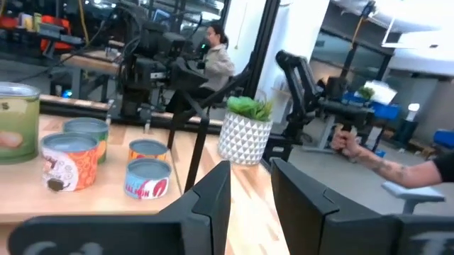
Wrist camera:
What distance along the pointing axis separates the jaws from the can located at <69, 148>? [millimeters] A rough figure will do.
Answer: 163
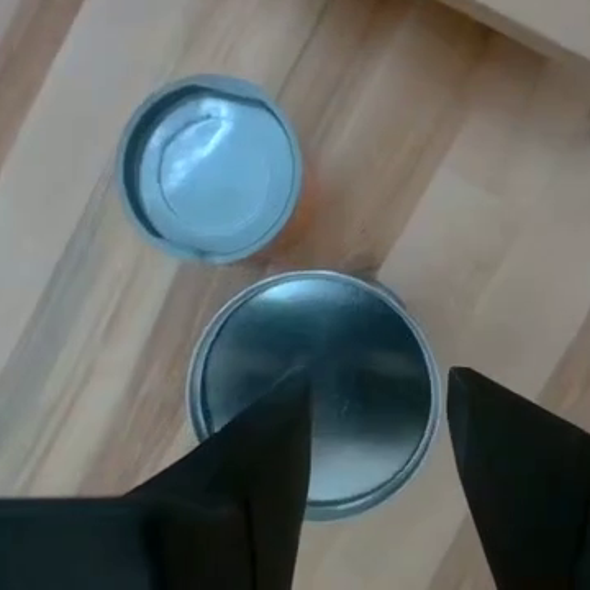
What distance along the pointing axis separates the jaws from the can located at <315, 320>? [millimeters] A rough figure will do.
Answer: 67
